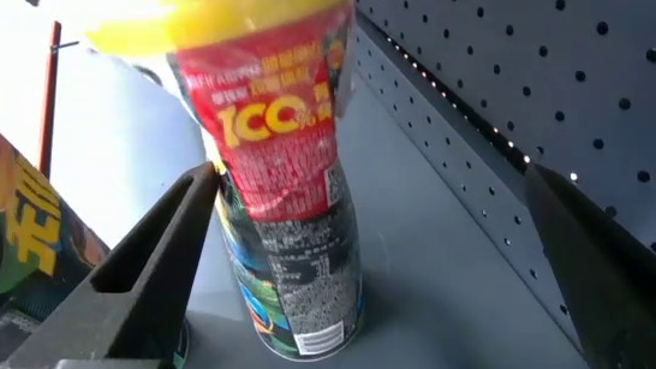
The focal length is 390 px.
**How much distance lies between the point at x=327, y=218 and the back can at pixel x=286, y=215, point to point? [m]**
0.016m

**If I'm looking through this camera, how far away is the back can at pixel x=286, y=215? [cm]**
12.5cm

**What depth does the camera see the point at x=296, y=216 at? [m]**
0.127m

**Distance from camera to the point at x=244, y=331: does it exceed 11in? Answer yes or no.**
No

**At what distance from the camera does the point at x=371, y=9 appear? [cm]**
33.1cm

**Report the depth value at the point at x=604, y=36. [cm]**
15.5cm

